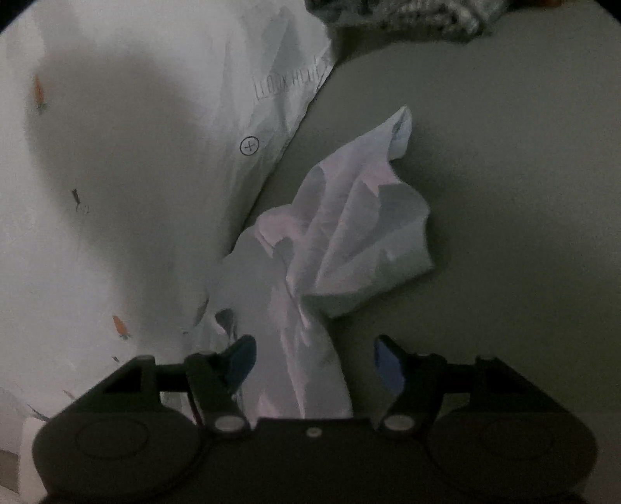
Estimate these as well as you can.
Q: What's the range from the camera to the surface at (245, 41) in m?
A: about 0.288 m
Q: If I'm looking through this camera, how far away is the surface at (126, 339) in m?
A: about 0.511 m
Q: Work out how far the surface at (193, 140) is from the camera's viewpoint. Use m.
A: about 0.345 m
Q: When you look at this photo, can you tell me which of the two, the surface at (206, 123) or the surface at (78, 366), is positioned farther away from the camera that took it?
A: the surface at (78, 366)
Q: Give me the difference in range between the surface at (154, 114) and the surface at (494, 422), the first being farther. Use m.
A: about 0.255 m
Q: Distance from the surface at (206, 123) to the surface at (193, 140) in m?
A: about 0.029 m
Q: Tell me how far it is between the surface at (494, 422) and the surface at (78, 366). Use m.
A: about 0.833 m
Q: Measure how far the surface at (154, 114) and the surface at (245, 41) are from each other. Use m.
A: about 0.157 m
